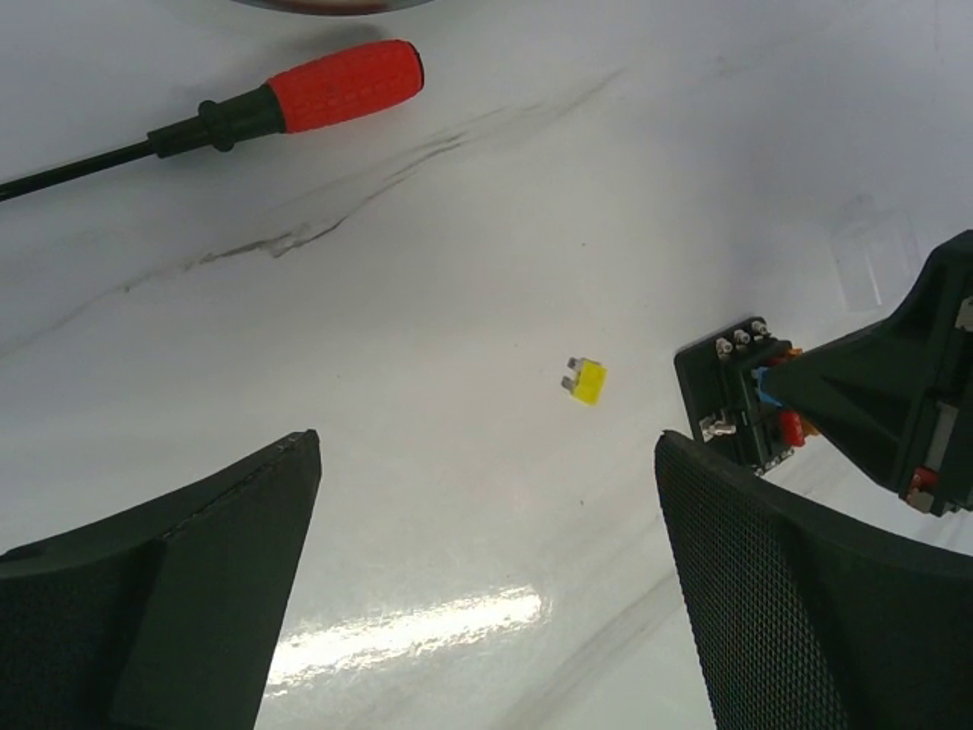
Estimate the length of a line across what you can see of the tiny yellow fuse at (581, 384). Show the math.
Actual span ≈ 1.9 cm
Endpoints: (577, 399), (589, 360)
Span in the image = √((589 − 577)² + (399 − 360)²) = 41 px
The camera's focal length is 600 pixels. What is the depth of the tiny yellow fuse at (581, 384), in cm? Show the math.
Distance from the camera = focal length × actual span / span in the image = 600 × 1.9 / 41 = 27.8 cm
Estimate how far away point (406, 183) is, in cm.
23.9
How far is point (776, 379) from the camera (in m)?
0.28
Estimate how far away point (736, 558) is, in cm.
9.9
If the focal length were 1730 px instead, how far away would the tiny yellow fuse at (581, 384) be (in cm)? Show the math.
Distance from the camera = focal length × actual span / span in the image = 1730 × 1.9 / 41 = 80.2 cm
